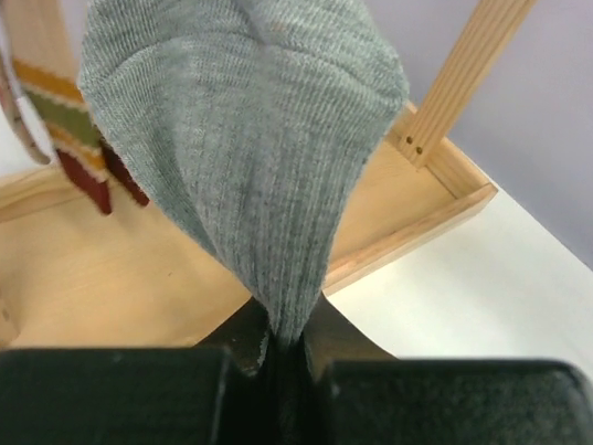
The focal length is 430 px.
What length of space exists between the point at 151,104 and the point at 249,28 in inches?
1.14

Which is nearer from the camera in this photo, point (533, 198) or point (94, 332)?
point (94, 332)

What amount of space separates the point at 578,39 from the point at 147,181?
0.621m

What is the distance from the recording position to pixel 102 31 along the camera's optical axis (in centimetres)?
9.4

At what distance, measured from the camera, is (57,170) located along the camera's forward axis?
1.372ft

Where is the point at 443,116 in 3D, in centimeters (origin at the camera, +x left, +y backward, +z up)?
(-18.4, -54.1, 13.3)

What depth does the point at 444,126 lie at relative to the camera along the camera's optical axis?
1.794ft

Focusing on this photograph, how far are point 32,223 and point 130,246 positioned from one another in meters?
0.100

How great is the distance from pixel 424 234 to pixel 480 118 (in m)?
0.289

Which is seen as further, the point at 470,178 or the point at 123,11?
the point at 470,178

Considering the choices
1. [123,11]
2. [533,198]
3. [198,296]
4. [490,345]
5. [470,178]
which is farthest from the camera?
[533,198]

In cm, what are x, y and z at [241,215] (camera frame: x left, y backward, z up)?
(1.2, -9.1, 0.1)

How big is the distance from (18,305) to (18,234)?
7.6 centimetres

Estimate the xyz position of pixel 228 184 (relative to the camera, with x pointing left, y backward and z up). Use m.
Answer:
(0.014, -0.092, 0.008)

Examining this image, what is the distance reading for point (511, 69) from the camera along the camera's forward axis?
610 mm

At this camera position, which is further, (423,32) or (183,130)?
(423,32)

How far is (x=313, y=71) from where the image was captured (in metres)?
0.081

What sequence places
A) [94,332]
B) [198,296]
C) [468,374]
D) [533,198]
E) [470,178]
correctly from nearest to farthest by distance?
[468,374] → [94,332] → [198,296] → [470,178] → [533,198]

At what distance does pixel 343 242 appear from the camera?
0.505m

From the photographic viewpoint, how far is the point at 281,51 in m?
0.082

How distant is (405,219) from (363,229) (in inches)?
2.48

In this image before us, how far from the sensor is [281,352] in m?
0.085

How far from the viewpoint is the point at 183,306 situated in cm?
41.8
